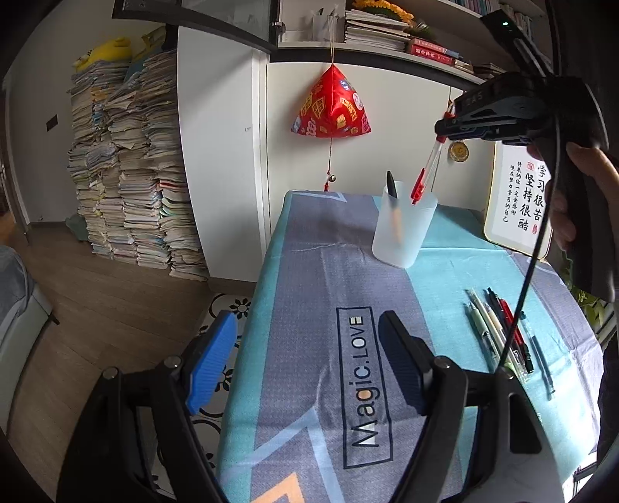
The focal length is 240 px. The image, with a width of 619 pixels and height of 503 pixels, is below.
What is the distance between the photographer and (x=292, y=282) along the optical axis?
0.898ft

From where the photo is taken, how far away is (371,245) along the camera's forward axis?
13.47 inches

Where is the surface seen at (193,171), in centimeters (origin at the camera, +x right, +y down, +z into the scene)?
(-35.7, -24.6, 62.8)

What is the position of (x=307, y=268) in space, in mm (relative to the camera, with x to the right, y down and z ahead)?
(-5, 20, 295)

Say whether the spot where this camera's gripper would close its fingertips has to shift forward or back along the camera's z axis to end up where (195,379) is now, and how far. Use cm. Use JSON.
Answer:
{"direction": "back", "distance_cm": 6.4}

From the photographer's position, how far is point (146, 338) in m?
0.71

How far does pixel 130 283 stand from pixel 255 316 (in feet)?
3.54

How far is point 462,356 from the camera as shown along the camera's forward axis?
0.19 m

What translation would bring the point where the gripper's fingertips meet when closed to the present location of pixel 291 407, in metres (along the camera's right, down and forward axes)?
(-0.015, 0.088, 0.028)

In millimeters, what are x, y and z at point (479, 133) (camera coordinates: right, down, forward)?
(164, -116, 166)

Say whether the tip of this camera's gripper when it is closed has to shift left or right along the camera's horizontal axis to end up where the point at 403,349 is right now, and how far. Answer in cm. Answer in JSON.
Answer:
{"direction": "right", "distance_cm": 3.7}

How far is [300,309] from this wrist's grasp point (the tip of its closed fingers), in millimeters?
115

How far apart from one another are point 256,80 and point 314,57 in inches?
6.66

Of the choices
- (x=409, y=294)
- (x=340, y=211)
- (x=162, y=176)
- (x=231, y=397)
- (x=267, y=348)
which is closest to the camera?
(x=231, y=397)

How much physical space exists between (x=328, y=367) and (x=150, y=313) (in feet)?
3.09

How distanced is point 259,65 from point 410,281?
0.61 metres

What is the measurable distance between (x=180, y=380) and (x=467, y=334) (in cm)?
27.4

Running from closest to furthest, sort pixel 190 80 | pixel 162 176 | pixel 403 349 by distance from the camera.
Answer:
pixel 403 349 < pixel 190 80 < pixel 162 176

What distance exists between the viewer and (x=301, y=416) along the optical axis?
153 millimetres

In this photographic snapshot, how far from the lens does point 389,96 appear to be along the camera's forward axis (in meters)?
0.52

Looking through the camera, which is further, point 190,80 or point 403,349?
point 190,80

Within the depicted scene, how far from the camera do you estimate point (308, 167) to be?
67.0cm

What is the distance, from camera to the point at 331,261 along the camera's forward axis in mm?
308

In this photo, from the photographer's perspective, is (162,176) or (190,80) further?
(162,176)

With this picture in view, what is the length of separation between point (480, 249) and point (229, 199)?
66.2 cm

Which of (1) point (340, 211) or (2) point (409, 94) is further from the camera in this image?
(2) point (409, 94)

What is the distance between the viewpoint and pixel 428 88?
484 mm
